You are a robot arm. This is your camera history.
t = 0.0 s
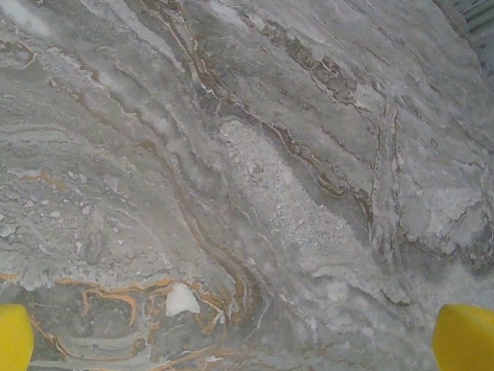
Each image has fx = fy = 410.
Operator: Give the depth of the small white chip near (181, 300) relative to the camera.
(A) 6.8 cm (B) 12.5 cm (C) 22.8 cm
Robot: C
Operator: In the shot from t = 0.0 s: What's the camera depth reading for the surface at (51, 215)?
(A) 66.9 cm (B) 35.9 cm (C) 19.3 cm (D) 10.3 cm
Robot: C
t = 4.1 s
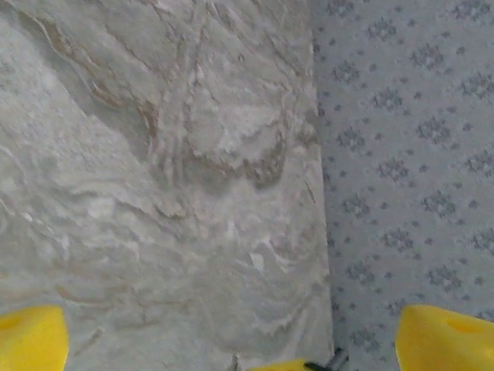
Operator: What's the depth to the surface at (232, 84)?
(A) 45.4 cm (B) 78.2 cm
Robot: A
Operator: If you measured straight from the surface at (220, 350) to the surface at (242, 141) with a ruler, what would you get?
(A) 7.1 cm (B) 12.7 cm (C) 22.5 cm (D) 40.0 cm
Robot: C
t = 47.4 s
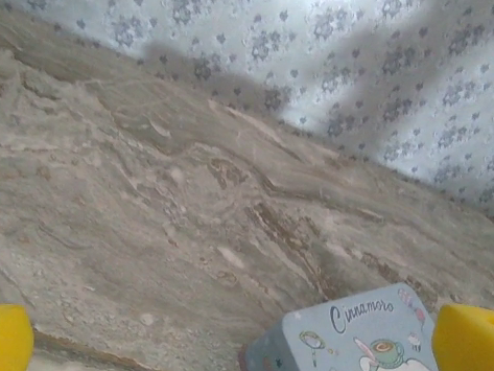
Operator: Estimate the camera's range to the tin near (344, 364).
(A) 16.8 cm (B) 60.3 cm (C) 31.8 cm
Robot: C
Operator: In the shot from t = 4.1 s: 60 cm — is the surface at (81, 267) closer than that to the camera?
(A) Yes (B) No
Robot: A
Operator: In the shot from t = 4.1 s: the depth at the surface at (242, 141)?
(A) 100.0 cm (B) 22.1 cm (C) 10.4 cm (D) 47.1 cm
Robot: D
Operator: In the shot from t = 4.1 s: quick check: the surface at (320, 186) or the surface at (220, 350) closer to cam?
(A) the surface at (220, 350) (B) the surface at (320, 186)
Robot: A
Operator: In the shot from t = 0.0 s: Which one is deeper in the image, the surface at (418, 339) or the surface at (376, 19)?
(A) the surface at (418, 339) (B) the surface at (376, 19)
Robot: B
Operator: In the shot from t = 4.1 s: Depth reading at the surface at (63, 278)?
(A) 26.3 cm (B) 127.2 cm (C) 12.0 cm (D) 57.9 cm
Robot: A
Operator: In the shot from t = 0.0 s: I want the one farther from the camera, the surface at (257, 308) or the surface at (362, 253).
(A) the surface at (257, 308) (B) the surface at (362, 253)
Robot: B
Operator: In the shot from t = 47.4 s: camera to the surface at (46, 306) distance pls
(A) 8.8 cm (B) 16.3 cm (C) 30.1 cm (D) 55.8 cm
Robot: C
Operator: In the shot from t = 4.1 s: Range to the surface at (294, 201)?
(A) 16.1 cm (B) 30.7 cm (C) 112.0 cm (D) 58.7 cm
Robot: D
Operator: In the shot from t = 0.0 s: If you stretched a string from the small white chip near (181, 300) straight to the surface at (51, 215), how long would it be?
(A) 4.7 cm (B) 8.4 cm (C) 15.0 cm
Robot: B
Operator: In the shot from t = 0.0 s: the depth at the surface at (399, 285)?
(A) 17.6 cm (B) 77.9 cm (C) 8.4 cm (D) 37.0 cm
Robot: D
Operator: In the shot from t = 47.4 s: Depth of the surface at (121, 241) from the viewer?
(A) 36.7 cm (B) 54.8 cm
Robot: A
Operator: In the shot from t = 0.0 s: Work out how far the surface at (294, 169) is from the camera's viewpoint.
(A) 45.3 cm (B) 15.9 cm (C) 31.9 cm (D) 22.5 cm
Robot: C
